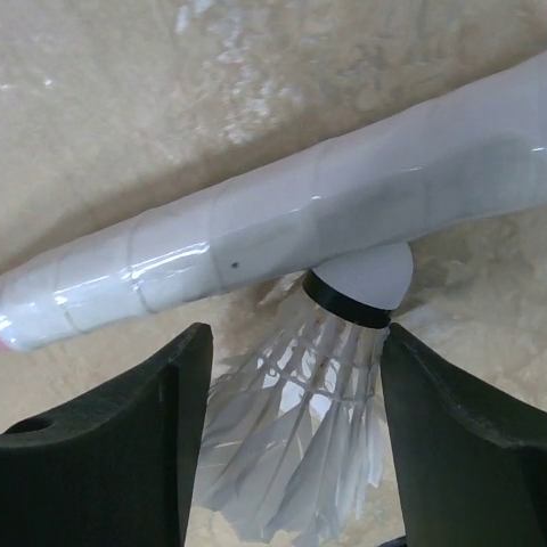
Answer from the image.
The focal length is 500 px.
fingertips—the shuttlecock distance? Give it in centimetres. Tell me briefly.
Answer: 3.8 cm.
